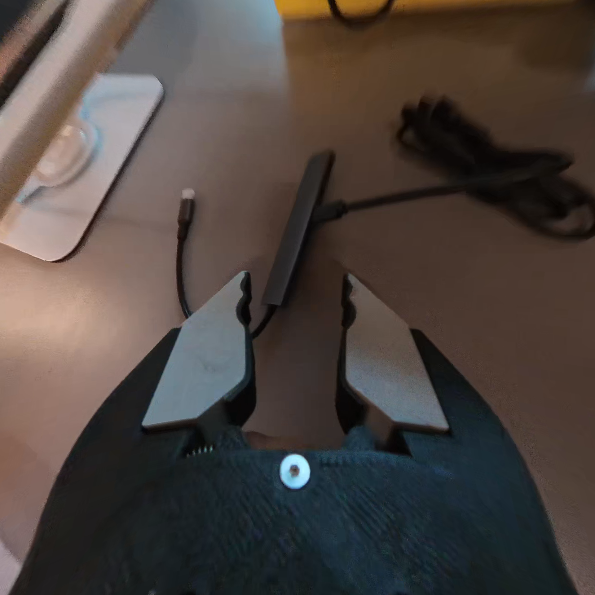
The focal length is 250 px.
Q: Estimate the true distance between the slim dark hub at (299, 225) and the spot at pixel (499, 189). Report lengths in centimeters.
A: ~12.5 centimeters
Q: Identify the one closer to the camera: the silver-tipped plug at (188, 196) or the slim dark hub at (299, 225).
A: The slim dark hub
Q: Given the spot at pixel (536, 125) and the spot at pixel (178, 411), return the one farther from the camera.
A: The spot at pixel (536, 125)
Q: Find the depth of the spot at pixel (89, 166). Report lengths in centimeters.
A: ~26.2 centimeters
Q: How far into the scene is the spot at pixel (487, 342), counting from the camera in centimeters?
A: ~14.1 centimeters
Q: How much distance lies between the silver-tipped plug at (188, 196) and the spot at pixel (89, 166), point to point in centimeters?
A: ~14.0 centimeters
